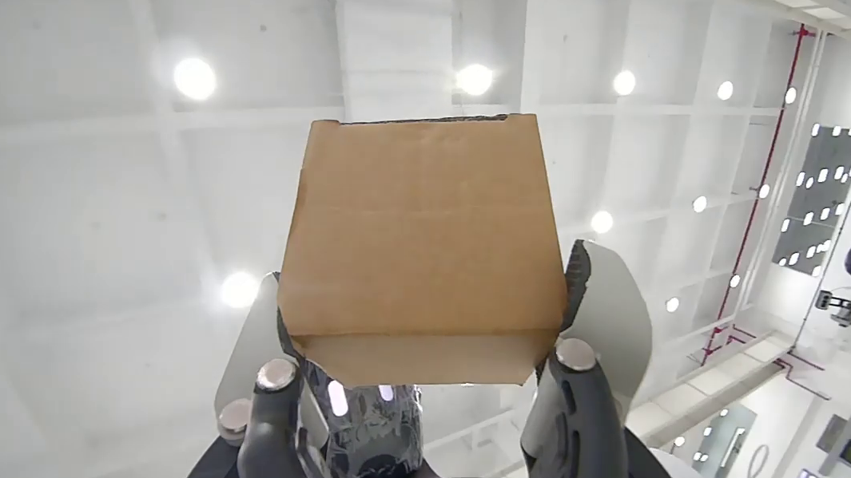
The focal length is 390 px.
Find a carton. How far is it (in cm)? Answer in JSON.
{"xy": [421, 239], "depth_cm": 10.9}
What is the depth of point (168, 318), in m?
3.582
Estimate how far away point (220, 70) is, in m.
3.376
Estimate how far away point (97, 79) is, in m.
2.964
